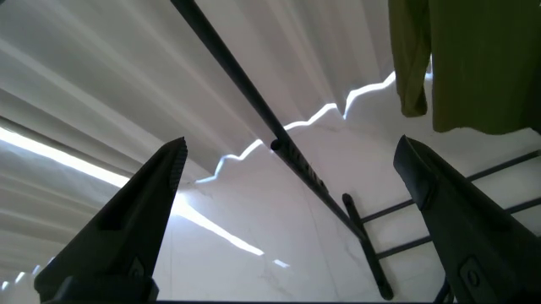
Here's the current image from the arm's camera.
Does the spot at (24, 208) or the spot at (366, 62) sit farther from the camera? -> The spot at (24, 208), I'd say.
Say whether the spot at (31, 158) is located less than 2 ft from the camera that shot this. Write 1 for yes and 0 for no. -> 0
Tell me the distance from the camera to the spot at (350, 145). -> Its depth is about 4.2 ft.
